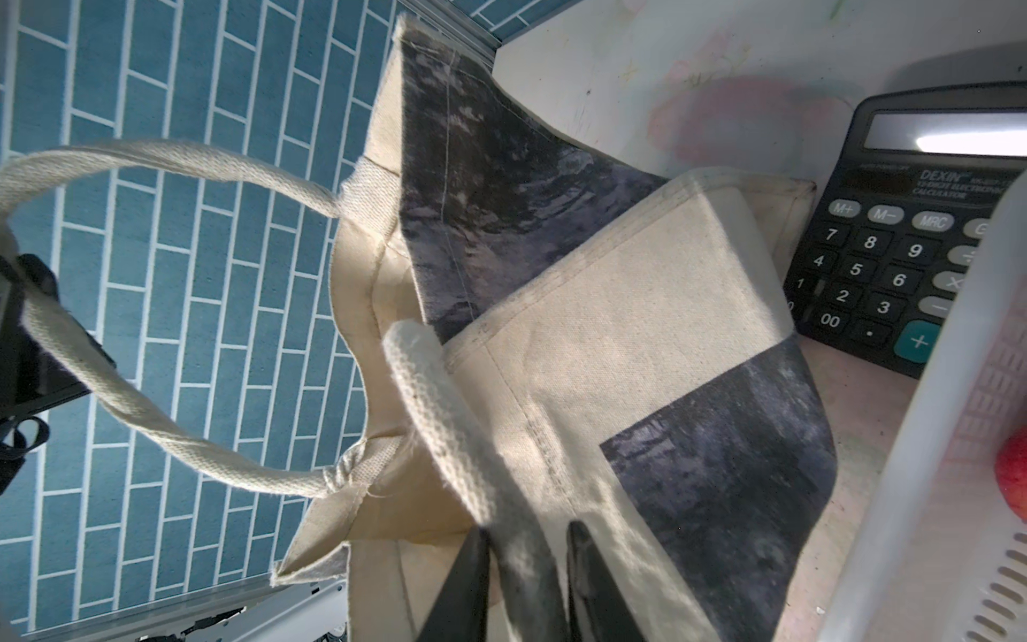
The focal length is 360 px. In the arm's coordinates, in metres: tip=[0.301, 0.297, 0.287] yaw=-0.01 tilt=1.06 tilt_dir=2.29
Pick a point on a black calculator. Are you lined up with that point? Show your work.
Black calculator: at (901, 250)
Spot straight below the gripper: (803, 471)
Error right in the image ≈ 0.076 m
Error up in the image ≈ 0.129 m
Image right, in the arm's axes = (cos(yaw), sin(yaw)) = (cos(-0.01), sin(-0.01)) = (1.000, -0.010)
Image up, in the arm's axes = (-sin(yaw), cos(yaw)) = (0.010, 1.000)
Move = error right · image right + error up · image up = 0.076 · (1.000, -0.010) + 0.129 · (0.010, 1.000) = (0.077, 0.128) m
New position = tip + move = (0.301, 0.297) + (0.077, 0.128) = (0.378, 0.425) m
Length of the move = √(0.077² + 0.128²) = 0.149 m
Lined up (within 0.02 m)? 0.149 ≥ 0.02, so no
